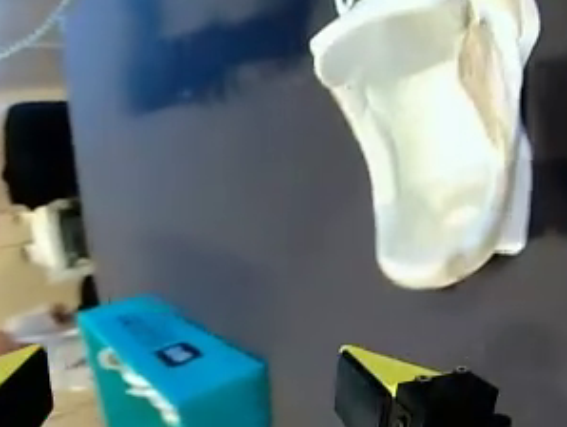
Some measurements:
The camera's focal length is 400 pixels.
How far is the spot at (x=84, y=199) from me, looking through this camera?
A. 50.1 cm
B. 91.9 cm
B.
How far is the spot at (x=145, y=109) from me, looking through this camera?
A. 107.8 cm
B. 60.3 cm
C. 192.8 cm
B.
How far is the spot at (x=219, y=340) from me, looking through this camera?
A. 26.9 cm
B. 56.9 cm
B.
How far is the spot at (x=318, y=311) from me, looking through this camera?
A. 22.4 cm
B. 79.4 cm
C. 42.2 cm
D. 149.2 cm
C.
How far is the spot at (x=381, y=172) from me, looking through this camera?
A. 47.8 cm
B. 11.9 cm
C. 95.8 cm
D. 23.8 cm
D.
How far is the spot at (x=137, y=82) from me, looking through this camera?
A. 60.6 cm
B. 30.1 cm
A.
